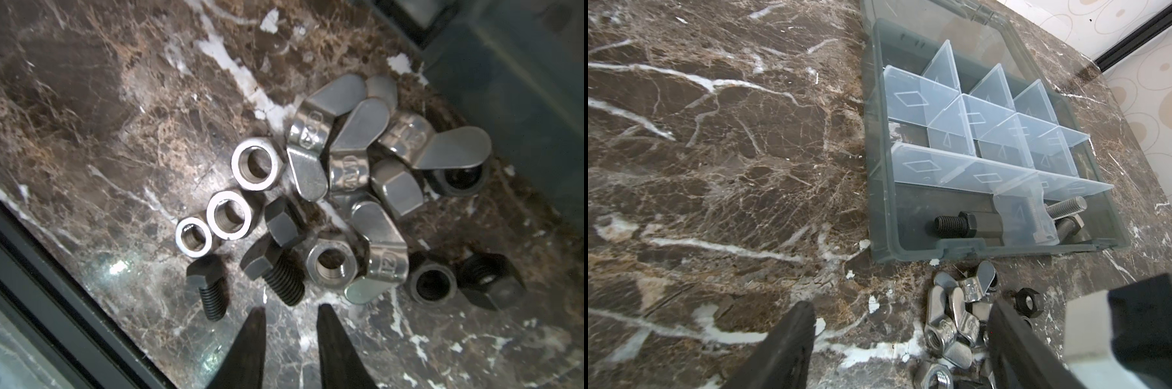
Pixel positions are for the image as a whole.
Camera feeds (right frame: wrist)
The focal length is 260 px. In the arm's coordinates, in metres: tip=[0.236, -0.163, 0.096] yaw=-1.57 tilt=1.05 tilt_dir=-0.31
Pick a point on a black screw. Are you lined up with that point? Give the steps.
Black screw: at (955, 225)
Spot straight below the gripper: (829, 322)
Gap right in the image: about 0.094 m
Gap up in the image: about 0.067 m
Image right, in the arm's axes = (cos(yaw), sin(yaw)) = (cos(-1.57), sin(-1.57)) = (0.001, -1.000)
Image up, in the arm's axes = (-sin(yaw), cos(yaw)) = (1.000, 0.001)
Move = gap right * image right + gap up * image up = 0.094 * (0.001, -1.000) + 0.067 * (1.000, 0.001) = (0.067, -0.094) m
Goal = tip + move = (0.236, -0.163) + (0.067, -0.094) = (0.303, -0.257) m
Length of the move = sqrt(0.067^2 + (-0.094)^2) = 0.115 m
Lined up (within 0.02 m)? 0.115 >= 0.02, so no
